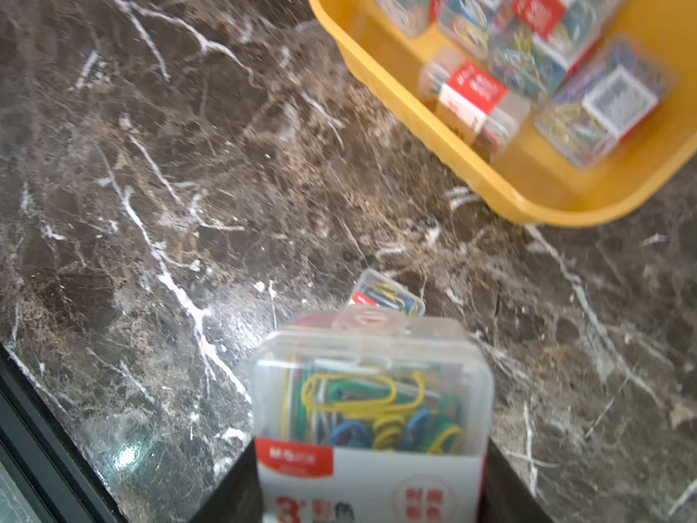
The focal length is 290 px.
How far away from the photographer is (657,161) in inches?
5.68

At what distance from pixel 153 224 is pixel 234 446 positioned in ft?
0.64

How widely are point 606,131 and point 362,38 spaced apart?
0.19m

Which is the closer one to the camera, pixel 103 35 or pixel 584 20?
pixel 584 20

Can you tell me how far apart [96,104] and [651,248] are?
19.19 inches

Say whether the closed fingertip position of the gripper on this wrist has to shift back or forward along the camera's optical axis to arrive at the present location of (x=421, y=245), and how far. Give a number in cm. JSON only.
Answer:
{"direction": "forward", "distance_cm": 13.0}

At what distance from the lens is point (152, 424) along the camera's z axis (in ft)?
0.88

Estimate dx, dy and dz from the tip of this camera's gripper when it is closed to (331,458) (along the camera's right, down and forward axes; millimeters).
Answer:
(-11, -11, -33)

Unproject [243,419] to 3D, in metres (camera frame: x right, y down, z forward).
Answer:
(-0.085, 0.121, 0.249)

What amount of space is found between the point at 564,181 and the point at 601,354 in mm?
117

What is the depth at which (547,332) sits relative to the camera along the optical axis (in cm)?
20.1

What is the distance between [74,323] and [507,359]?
0.38 metres

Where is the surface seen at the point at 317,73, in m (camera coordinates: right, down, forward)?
(-0.026, -0.151, 0.252)

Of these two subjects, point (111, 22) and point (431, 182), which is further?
point (111, 22)

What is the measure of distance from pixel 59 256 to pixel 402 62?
35.8 cm

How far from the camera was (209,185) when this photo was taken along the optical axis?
0.27 m

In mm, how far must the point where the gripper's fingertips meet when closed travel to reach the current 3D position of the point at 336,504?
32

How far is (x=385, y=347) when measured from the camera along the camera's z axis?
0.06 m

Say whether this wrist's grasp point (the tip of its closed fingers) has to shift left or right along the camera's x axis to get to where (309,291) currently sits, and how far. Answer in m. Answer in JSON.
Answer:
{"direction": "left", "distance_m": 0.039}

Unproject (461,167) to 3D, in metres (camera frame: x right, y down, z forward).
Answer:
(0.072, -0.056, 0.182)

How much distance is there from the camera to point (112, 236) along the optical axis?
0.946ft

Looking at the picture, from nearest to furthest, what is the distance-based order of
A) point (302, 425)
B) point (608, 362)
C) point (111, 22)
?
point (302, 425), point (608, 362), point (111, 22)

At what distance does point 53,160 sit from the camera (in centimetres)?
30.8

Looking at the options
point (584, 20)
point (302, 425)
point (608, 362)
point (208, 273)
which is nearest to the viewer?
point (302, 425)

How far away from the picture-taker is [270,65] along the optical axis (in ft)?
0.86

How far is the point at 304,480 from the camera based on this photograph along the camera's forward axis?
0.07 metres

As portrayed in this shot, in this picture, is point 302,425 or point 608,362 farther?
point 608,362
